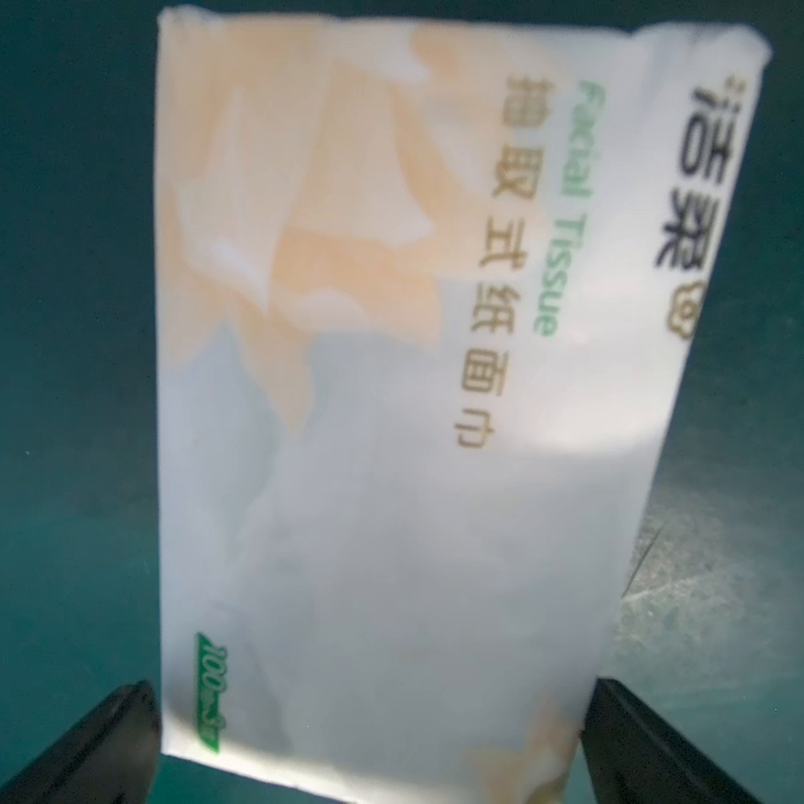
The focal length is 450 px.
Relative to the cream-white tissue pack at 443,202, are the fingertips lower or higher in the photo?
Lower
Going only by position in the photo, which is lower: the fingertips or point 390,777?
Point 390,777
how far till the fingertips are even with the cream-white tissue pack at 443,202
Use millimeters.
5 millimeters
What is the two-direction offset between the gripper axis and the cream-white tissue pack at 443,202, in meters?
Right by 0.010 meters, up by 0.085 meters
